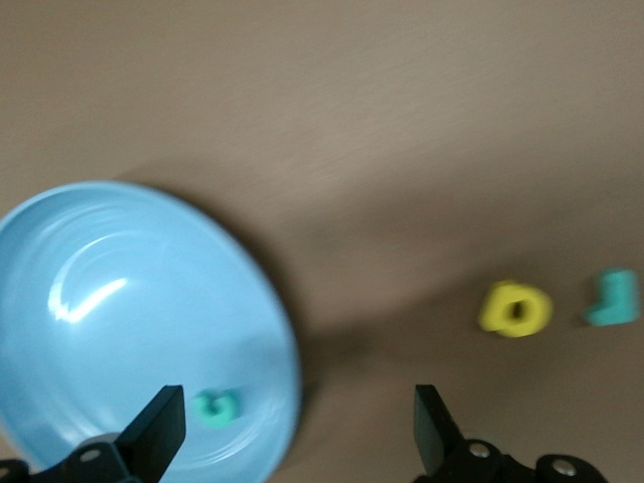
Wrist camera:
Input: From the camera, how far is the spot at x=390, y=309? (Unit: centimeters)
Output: 20.1 centimeters
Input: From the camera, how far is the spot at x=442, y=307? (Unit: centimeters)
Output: 19.7 centimeters
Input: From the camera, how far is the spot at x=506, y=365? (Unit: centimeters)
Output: 19.7 centimeters
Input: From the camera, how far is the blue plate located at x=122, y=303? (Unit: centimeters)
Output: 22.5 centimeters
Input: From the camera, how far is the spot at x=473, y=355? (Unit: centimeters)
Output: 19.9 centimeters
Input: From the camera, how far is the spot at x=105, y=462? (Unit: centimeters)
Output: 10.0 centimeters
